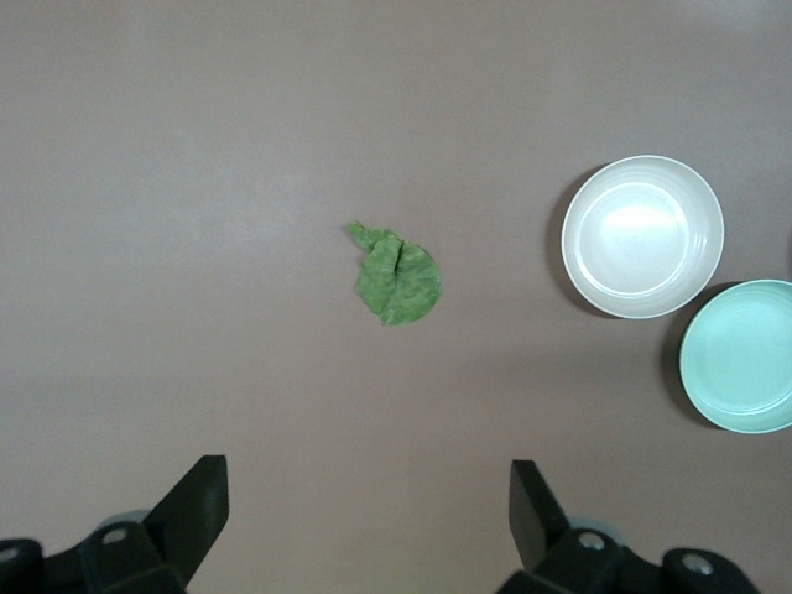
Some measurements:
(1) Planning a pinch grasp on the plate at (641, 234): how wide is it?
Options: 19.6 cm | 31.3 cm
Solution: 19.6 cm
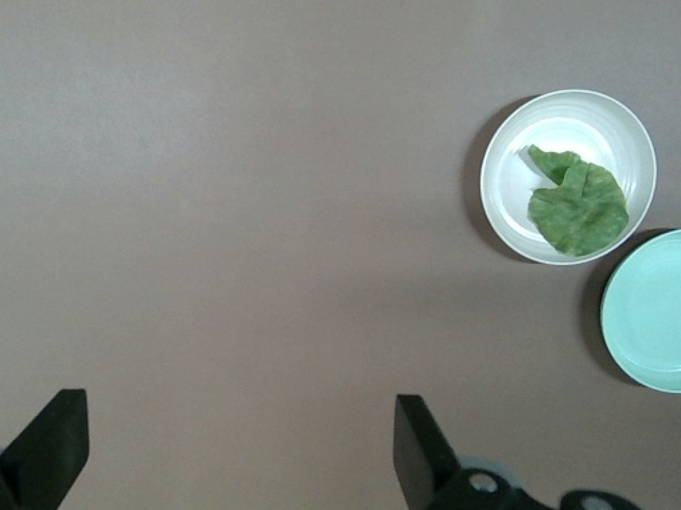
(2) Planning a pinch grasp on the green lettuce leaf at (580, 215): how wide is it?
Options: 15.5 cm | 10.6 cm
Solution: 10.6 cm
